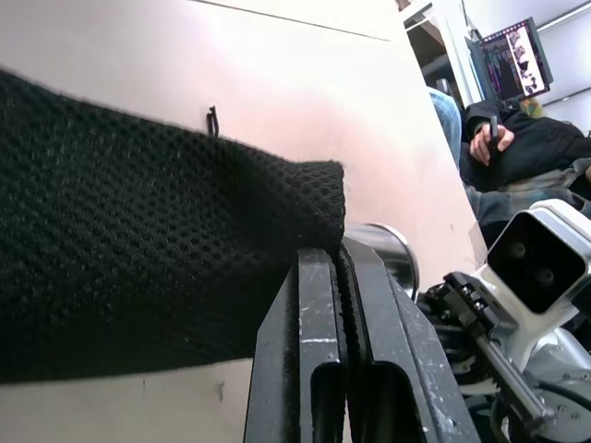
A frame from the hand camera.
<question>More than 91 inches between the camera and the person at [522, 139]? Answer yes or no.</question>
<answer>no</answer>
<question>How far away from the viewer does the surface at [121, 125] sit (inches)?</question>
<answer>roughly 4.0 inches</answer>
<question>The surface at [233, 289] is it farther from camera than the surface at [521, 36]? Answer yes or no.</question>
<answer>no</answer>
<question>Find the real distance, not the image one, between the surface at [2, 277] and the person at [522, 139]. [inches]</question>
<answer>roughly 46.1 inches</answer>
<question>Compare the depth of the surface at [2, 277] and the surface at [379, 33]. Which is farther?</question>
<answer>the surface at [379, 33]</answer>
